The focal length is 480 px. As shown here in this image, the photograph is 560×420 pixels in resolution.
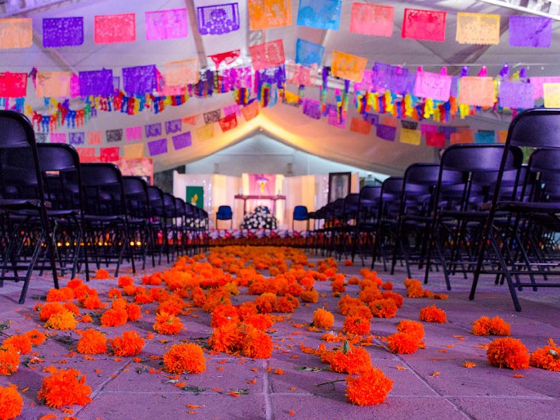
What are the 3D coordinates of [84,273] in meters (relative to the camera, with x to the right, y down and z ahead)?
(-1.47, 0.48, 3.54)

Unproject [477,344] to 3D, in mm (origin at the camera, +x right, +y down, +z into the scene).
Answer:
(576, 392, 1463)

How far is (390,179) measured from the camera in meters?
4.67

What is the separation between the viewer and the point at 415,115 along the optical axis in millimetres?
10893

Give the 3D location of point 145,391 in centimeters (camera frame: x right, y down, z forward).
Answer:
(-26, 35, 91)

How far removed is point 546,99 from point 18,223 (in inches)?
308

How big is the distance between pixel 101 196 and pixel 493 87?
6.62 metres

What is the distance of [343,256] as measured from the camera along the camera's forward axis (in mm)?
8013

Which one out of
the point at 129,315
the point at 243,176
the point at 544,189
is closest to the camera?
the point at 129,315

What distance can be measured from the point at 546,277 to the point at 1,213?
3.68 m

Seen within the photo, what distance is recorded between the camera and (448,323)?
181cm

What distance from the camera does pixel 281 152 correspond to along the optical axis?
20.7 metres

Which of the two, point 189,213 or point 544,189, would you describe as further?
point 189,213

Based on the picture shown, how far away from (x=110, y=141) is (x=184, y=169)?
7.82 meters

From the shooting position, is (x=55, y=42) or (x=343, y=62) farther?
(x=343, y=62)

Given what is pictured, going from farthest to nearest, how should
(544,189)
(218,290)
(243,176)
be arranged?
(243,176)
(544,189)
(218,290)

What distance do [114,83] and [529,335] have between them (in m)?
9.33

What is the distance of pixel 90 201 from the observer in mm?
4960

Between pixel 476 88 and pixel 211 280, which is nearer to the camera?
pixel 211 280

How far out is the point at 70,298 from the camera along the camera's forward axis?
6.47 ft

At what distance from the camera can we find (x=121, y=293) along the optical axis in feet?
7.84

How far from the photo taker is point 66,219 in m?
3.30

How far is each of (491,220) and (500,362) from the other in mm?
1288
